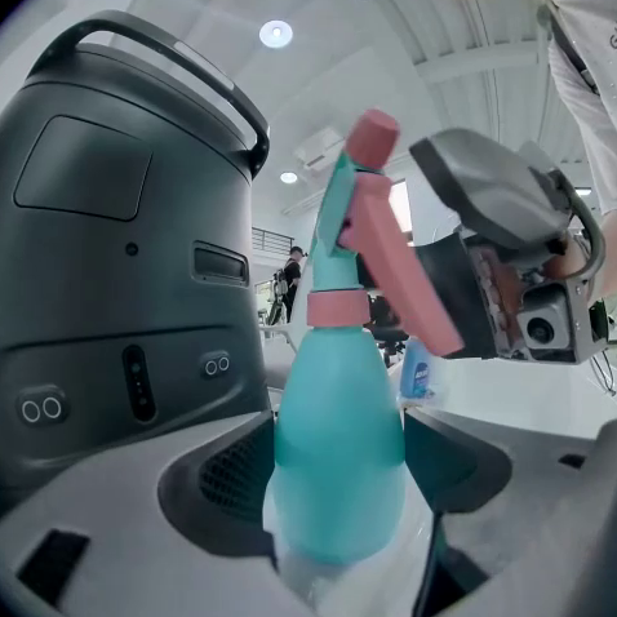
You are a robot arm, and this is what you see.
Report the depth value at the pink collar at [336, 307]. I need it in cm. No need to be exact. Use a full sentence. The range from the camera to the pink collar at [336, 307] is 8 cm.
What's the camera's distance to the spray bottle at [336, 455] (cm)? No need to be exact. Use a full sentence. The z-distance from the camera to the spray bottle at [336, 455] is 7 cm.
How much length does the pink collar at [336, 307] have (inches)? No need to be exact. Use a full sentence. At full length, the pink collar at [336, 307] measures close to 1 in.
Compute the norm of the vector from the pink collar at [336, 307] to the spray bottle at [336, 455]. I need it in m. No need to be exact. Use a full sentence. The straight-line distance between the pink collar at [336, 307] and the spray bottle at [336, 455] is 0.06 m.
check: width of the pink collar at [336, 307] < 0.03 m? yep
